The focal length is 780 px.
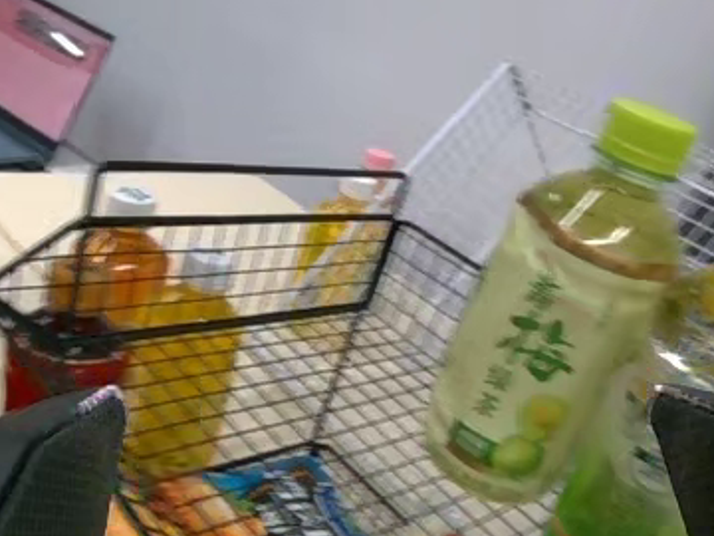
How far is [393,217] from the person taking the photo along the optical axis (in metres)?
0.407

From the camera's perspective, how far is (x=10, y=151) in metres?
1.149

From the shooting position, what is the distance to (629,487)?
0.784ft

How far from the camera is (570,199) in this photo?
0.838 ft

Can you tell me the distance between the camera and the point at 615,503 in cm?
24.3

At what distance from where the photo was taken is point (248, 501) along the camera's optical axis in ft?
1.135

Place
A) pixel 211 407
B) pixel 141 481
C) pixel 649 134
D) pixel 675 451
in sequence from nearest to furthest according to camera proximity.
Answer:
pixel 675 451 → pixel 649 134 → pixel 141 481 → pixel 211 407

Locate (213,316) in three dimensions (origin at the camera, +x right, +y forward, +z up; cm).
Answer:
(-7.8, 41.5, -2.7)

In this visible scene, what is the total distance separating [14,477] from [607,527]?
0.718ft

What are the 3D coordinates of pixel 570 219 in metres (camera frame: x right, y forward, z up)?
(0.068, 0.250, 0.015)

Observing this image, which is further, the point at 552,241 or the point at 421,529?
the point at 421,529

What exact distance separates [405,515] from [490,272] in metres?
0.204

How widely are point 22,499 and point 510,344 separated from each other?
213 mm

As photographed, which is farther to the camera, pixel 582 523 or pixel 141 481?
pixel 141 481

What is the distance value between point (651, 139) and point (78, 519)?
21.2 centimetres

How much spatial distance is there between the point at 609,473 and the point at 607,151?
102 mm

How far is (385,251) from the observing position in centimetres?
40.8

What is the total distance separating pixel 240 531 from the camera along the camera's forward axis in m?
0.329

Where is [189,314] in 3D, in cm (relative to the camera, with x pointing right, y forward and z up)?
(-8.9, 40.9, -2.5)

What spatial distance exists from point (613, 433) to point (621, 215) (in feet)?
0.230

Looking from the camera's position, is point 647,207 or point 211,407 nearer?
point 647,207

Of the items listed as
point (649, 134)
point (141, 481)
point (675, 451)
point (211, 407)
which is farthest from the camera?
point (211, 407)

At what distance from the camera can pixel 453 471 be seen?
0.952ft
